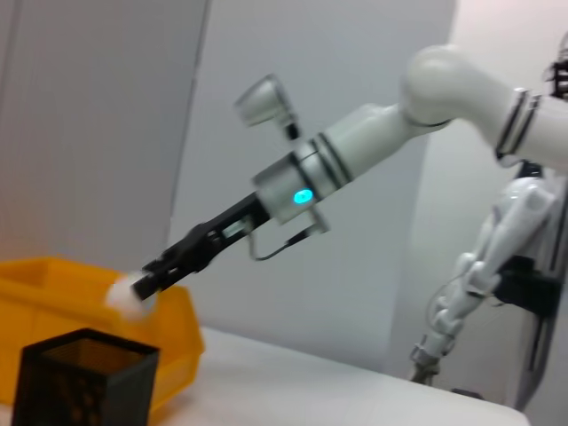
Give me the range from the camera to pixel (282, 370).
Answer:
75.8 cm.
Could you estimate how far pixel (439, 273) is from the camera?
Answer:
250.4 cm.
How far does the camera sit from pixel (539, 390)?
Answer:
192.4 cm.
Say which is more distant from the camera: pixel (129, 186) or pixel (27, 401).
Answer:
Pixel (129, 186).
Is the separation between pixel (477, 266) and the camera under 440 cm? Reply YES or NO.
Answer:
YES.
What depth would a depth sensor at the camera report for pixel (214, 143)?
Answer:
91.3 cm.
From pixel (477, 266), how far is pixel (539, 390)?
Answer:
48.2 cm.
